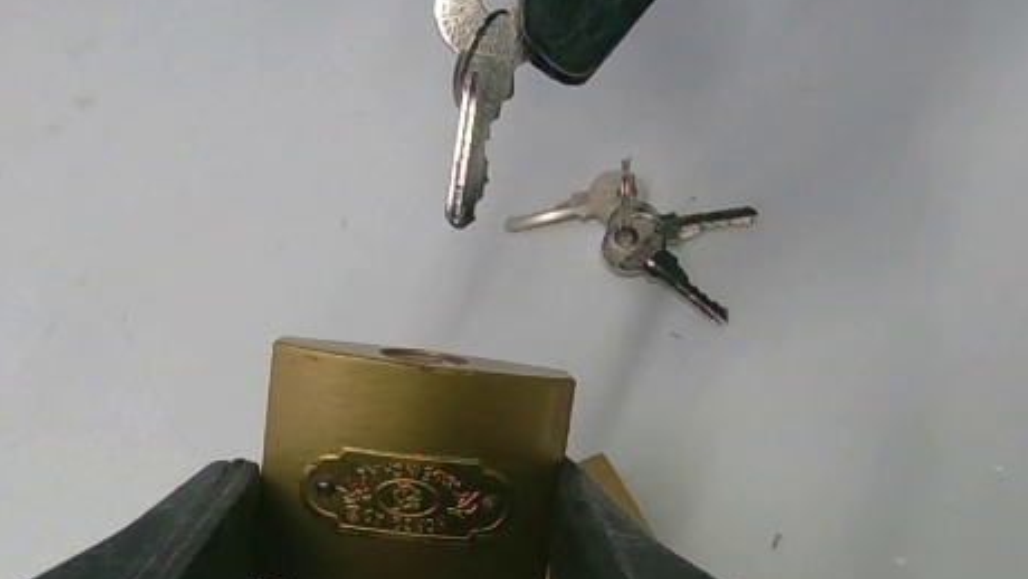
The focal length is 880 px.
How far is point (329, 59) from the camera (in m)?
0.323
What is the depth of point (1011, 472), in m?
0.214
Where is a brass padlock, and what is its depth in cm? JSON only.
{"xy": [412, 463], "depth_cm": 13.4}
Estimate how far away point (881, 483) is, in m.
0.220
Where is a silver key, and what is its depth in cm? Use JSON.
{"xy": [486, 39], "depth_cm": 14.1}
